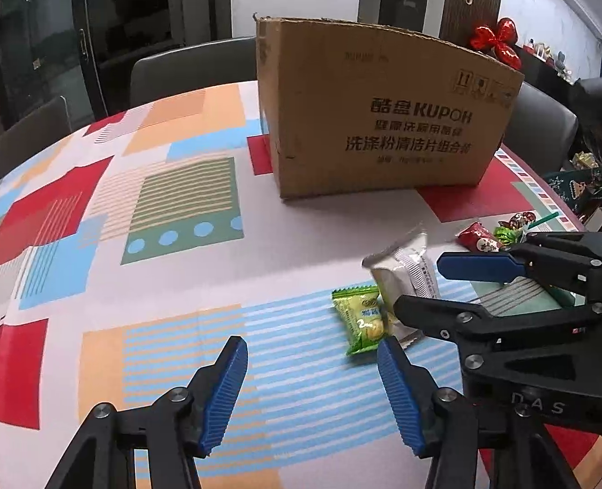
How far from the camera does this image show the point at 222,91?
0.50 metres

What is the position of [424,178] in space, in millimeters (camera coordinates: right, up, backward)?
(122, 68, -252)

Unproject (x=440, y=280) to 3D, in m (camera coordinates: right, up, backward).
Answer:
(0.104, -0.025, -0.187)

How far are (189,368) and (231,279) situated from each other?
6.8cm

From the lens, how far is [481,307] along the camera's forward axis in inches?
3.80

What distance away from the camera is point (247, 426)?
0.12 metres

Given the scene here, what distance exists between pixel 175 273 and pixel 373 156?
0.603 ft

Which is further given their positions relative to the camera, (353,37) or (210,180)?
(210,180)

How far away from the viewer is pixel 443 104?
0.19 metres

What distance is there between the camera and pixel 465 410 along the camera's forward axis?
0.191ft

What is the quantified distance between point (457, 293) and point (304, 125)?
0.17 meters

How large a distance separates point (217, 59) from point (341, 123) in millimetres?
601

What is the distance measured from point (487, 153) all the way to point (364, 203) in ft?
0.51

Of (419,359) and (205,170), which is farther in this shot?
(205,170)

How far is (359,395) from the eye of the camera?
0.13 metres

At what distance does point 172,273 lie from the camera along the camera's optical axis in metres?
0.19

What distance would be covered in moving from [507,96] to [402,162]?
134 millimetres

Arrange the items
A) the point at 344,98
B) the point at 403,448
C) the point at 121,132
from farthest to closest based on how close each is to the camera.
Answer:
the point at 121,132 > the point at 344,98 > the point at 403,448

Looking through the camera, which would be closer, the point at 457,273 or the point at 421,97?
the point at 457,273

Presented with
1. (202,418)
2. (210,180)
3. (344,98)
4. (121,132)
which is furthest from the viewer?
(121,132)

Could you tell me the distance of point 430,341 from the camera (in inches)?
6.09

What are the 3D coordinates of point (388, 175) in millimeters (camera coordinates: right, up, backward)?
(80, 64, -241)

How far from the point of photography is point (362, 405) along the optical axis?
0.13 meters
